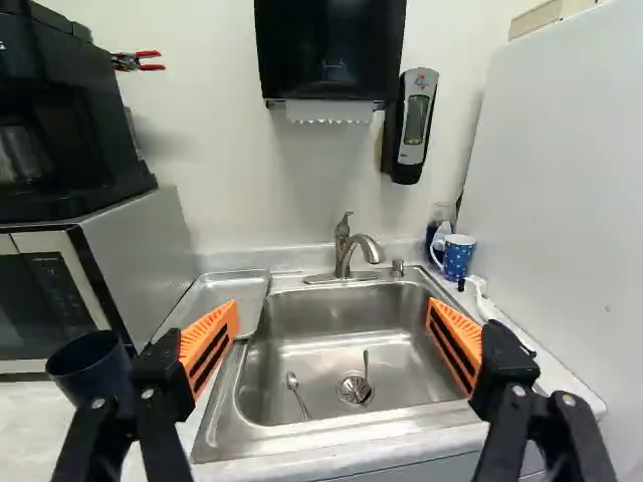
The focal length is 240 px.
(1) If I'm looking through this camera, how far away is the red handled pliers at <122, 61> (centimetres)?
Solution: 51.2 centimetres
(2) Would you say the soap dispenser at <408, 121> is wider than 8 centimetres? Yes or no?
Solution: Yes
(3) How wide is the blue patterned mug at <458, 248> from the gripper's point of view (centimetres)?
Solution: 13.0 centimetres
